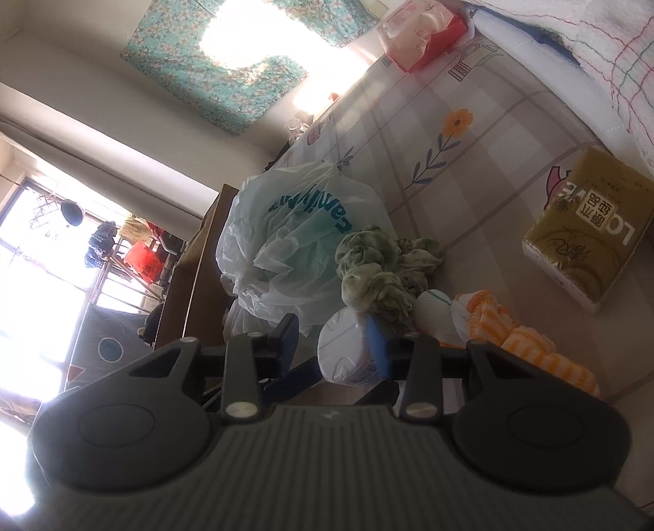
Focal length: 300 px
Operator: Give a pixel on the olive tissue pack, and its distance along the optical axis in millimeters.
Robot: (589, 229), 107 mm
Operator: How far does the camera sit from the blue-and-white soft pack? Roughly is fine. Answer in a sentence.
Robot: I can't spot any blue-and-white soft pack.
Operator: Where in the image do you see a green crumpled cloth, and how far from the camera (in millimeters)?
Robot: (378, 272), 189 mm
